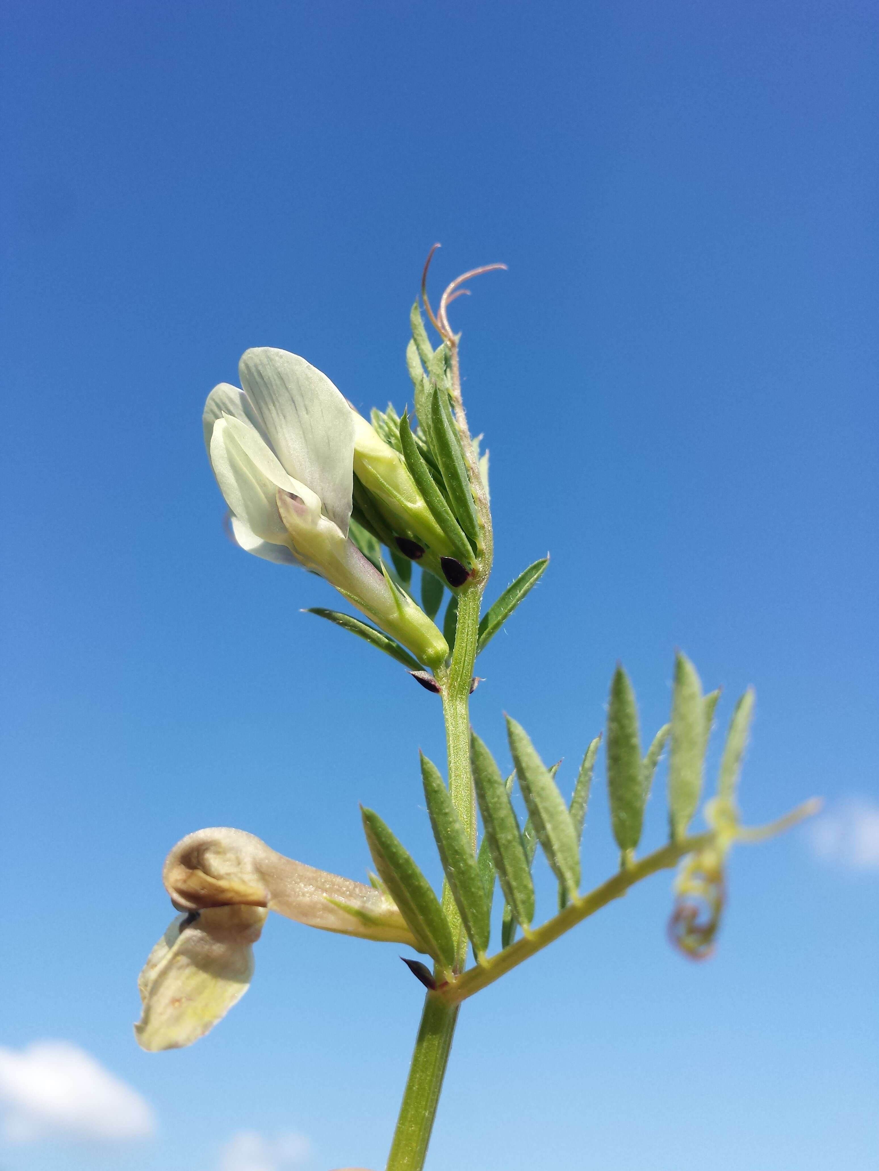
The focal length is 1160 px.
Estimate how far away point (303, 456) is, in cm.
9.0
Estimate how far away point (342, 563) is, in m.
0.09
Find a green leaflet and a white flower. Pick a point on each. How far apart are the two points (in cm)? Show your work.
Green leaflet: pixel (456, 858), depth ≈ 7.1 cm
White flower: pixel (301, 484), depth ≈ 9.1 cm
Offset in the image plane ≈ 2.7 cm
Depth offset = 9.1 − 7.1 = 2.0 cm
Total distance = √(offset in the image plane² + depth offset²) = √(2.7² + 2.0²) = 3.4 cm
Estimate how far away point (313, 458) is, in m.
0.09
